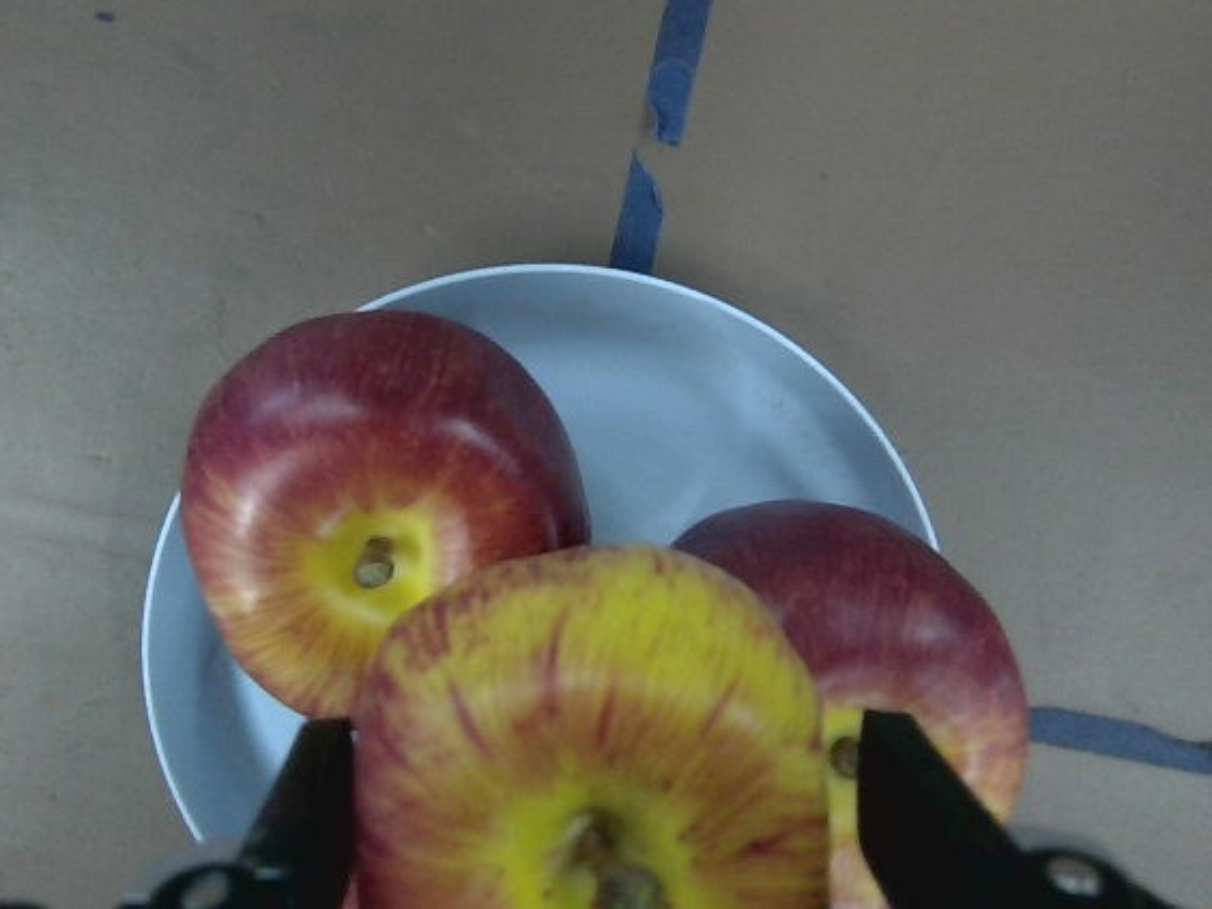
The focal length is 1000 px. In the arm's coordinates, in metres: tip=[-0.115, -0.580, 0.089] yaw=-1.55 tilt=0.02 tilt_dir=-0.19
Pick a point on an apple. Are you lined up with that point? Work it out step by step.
Apple: pixel (589, 708)
Going straight down, the gripper lands at: (602, 753)
Offset right in the image ≈ -0.004 m
Offset up in the image ≈ 0.024 m
Image right, in the arm's axes = (cos(yaw), sin(yaw)) = (cos(-1.55), sin(-1.55)) = (0.021, -1.000)
Image up, in the arm's axes = (-sin(yaw), cos(yaw)) = (1.000, 0.021)
Move = offset right × image right + offset up × image up = -0.004 × (0.021, -1.000) + 0.024 × (1.000, 0.021) = (0.024, 0.005) m
Target = tip + move = (-0.115, -0.580) + (0.024, 0.005) = (-0.091, -0.575) m
Length of the move = √(0.024² + 0.005²) = 0.025 m
Lined up (within 0.02 m)? 0.025 ≥ 0.02, so no
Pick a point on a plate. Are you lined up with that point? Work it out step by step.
Plate: pixel (697, 383)
Going straight down, the gripper lands at: (602, 753)
Offset right in the image ≈ 0.028 m
Offset up in the image ≈ 0.052 m
Image right, in the arm's axes = (cos(yaw), sin(yaw)) = (cos(-1.55), sin(-1.55)) = (0.021, -1.000)
Image up, in the arm's axes = (-sin(yaw), cos(yaw)) = (1.000, 0.021)
Move = offset right × image right + offset up × image up = 0.028 × (0.021, -1.000) + 0.052 × (1.000, 0.021) = (0.053, -0.027) m
Target = tip + move = (-0.115, -0.580) + (0.053, -0.027) = (-0.062, -0.607) m
Length of the move = √(0.053² + (-0.027)²) = 0.059 m
Lined up (within 0.02 m)? 0.059 ≥ 0.02, so no
